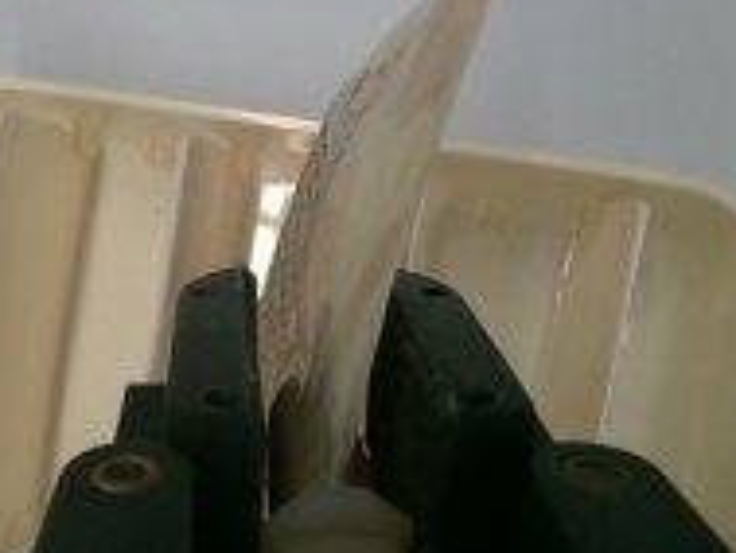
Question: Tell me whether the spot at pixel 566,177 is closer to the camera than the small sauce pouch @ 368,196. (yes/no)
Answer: No.

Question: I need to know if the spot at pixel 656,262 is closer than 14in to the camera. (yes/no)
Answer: Yes.

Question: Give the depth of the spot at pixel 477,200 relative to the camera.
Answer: 25.0cm.

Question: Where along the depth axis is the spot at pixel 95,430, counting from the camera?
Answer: 26.1cm.

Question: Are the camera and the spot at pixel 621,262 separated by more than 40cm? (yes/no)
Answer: No.

